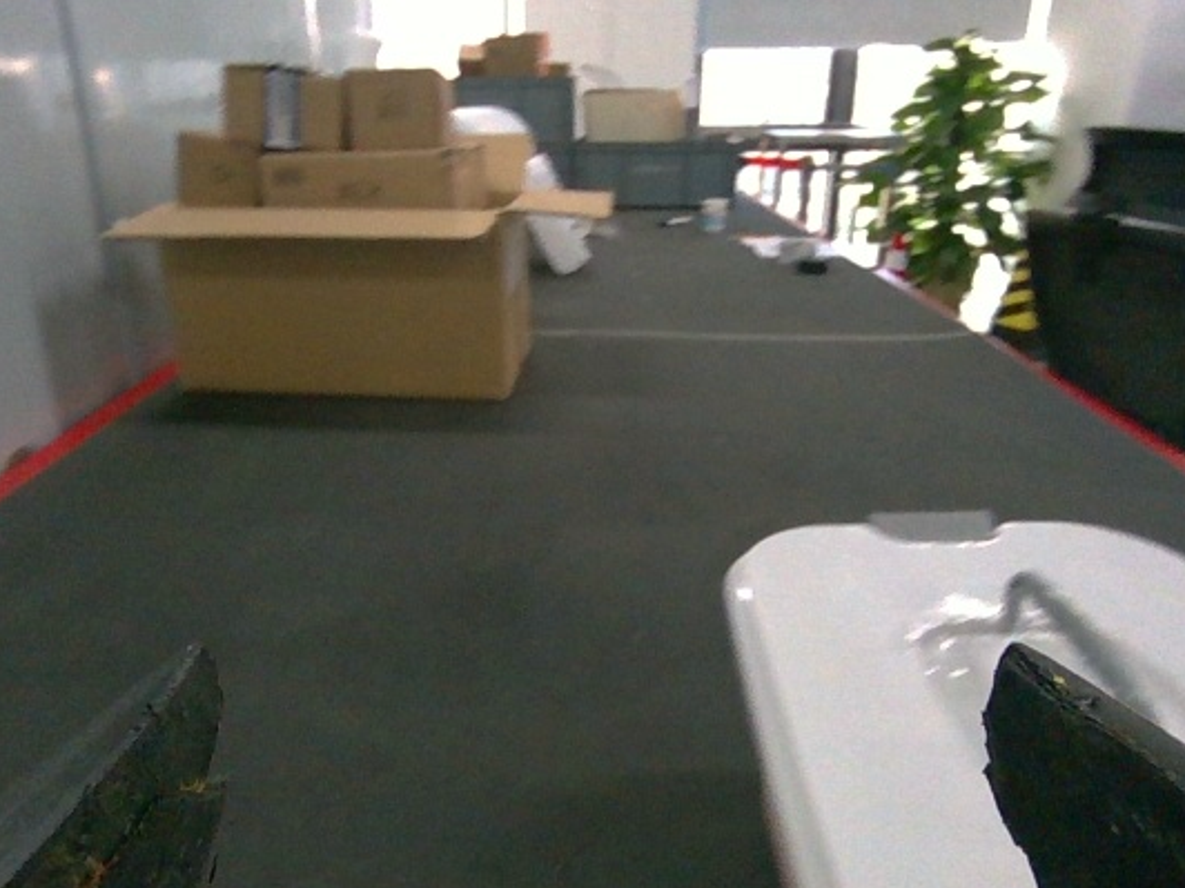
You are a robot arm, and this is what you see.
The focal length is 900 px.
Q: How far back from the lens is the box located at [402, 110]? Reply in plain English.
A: The depth is 1128mm.
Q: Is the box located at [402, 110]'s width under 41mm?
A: nope
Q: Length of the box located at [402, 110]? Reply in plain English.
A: Approximately 133mm.
